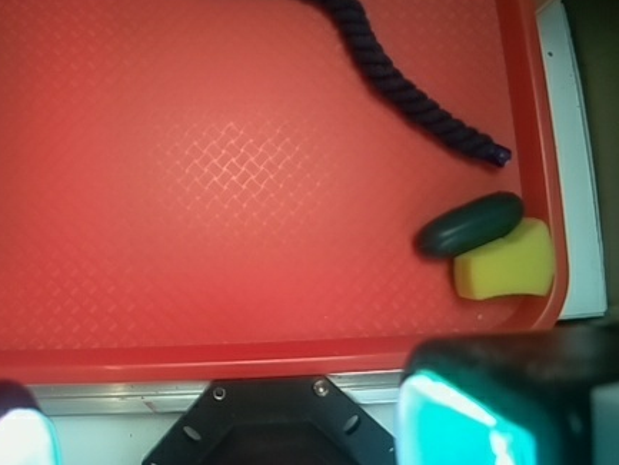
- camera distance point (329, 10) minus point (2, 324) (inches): 2
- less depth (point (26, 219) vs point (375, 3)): point (26, 219)
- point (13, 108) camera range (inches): 12
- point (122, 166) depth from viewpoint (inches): 12
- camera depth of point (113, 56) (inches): 12
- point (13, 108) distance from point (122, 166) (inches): 3
